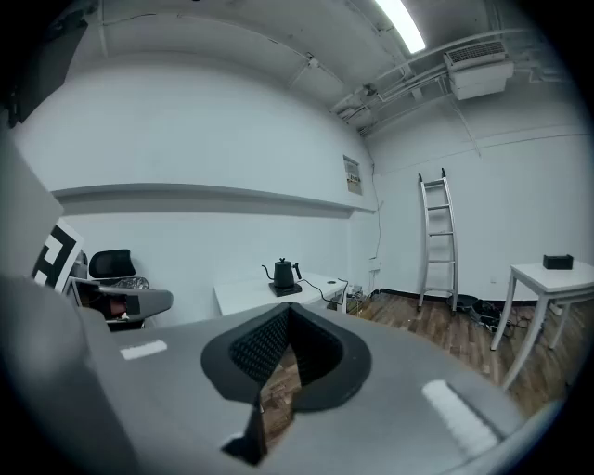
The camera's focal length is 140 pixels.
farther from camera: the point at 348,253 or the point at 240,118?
Probably the point at 348,253.
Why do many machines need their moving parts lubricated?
Lubrication reduces friction and wear between parts that rub against each other.
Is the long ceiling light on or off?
The ceiling light is on.
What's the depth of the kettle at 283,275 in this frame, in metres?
Around 0.85 m.
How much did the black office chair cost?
I can't tell the chair's price from the photo.
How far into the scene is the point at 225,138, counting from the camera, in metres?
Approximately 0.90 m.
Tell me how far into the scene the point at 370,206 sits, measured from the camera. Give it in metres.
About 2.13 m from the camera.
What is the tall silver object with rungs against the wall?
A ladder
